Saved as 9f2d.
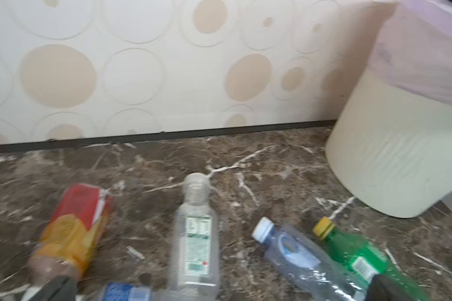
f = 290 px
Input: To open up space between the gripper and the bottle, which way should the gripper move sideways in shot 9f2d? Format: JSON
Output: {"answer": "left"}
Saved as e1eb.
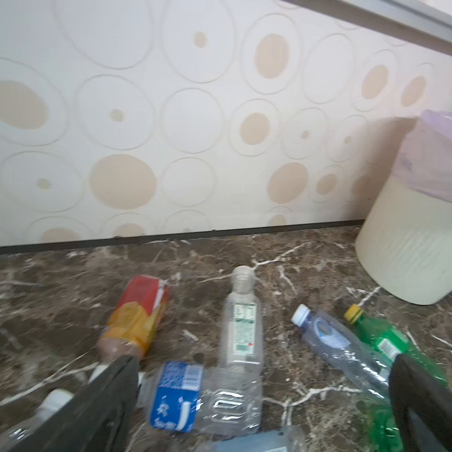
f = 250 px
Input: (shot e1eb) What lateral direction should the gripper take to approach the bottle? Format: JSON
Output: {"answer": "right"}
